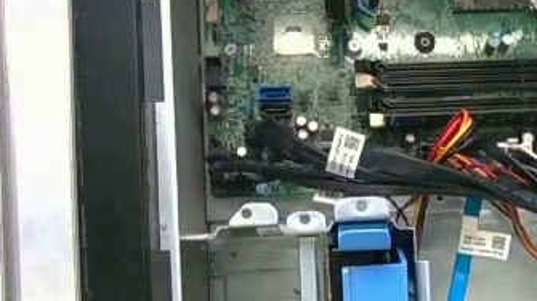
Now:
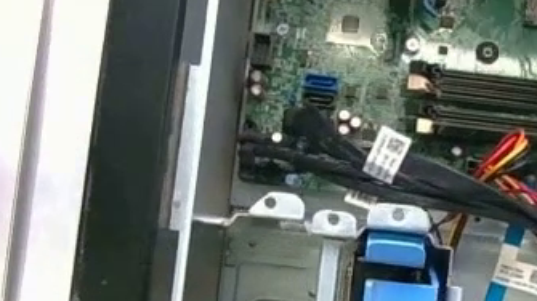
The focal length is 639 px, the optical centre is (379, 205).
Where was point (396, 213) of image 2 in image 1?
[359, 204]
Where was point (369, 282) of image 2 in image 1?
[345, 269]
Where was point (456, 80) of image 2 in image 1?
[399, 73]
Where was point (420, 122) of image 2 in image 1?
[372, 117]
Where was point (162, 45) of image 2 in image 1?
[128, 89]
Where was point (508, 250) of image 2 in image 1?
[469, 221]
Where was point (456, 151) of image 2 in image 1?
[409, 138]
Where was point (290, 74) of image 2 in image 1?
[245, 90]
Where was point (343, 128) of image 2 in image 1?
[302, 134]
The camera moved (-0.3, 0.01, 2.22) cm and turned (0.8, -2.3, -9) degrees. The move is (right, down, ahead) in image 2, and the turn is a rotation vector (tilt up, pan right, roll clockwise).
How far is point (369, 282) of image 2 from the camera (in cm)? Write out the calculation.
Match in image 1: (345, 269)
Lens distortion: small
With the camera's turn undone = (345, 269) rotated by (-0.8, 2.3, 9) degrees = (360, 274)
Shift in x = 360 - 369 = -9 px, too small to triangulate
Estimated depth ≈ 18.1 cm
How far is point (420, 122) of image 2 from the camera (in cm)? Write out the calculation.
Match in image 1: (372, 117)
Lens distortion: small
With the camera's turn undone = (372, 117) rotated by (-0.8, 2.3, 9) degrees = (411, 128)
Shift in x = 411 - 420 = -9 px, too small to triangulate
Estimated depth ≈ 30.2 cm
